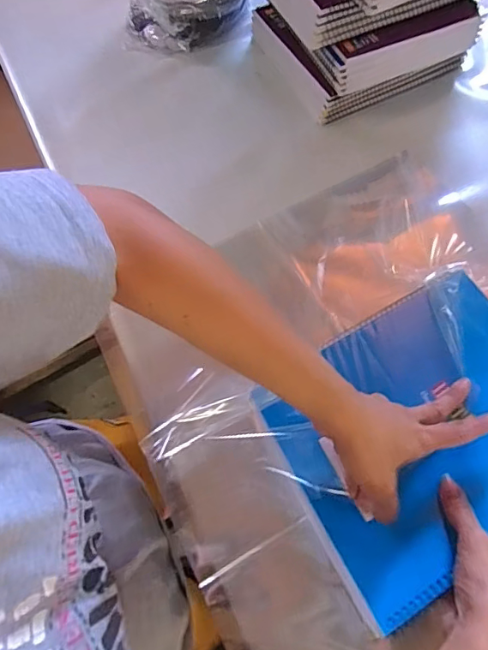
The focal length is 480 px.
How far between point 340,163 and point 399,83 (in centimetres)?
14.8

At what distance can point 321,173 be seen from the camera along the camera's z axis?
58.3cm

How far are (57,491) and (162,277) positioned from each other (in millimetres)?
121

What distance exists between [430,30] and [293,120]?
0.643 ft

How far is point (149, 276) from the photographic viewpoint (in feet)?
0.925

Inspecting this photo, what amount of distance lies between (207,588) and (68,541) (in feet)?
0.801

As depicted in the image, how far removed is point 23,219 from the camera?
0.233m

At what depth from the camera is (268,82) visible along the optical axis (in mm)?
632

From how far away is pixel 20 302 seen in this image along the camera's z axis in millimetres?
230

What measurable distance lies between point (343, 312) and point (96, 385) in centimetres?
95.3

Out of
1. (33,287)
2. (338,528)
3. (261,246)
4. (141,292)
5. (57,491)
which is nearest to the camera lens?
(33,287)

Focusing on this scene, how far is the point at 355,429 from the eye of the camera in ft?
1.157

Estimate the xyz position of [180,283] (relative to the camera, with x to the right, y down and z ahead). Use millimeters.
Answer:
(-37, -29, 289)

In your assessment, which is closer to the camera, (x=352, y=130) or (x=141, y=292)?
(x=141, y=292)

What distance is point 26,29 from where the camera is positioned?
0.824m

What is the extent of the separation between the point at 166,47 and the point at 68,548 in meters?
0.668

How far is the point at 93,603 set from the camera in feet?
0.901

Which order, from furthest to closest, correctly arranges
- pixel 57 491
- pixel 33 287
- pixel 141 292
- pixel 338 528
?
pixel 338 528, pixel 141 292, pixel 57 491, pixel 33 287

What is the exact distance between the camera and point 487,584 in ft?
1.127

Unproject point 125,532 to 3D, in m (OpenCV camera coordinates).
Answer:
(-0.096, 0.163, 0.436)

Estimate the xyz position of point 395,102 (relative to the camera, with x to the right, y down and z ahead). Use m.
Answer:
(0.214, -0.318, 0.622)

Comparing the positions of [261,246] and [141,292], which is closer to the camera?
[141,292]
